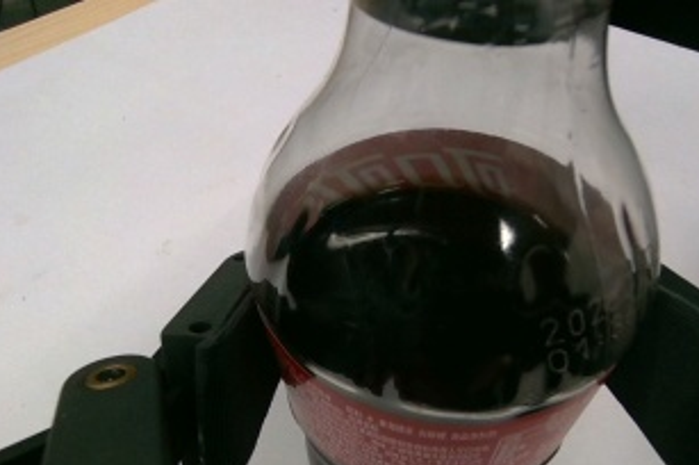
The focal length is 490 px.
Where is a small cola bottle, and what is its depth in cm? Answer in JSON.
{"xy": [451, 254], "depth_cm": 6.7}
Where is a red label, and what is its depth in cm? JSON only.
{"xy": [429, 459], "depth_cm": 7.9}
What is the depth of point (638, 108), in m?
0.34
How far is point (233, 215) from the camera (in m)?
0.26
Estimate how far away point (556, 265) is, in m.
0.07
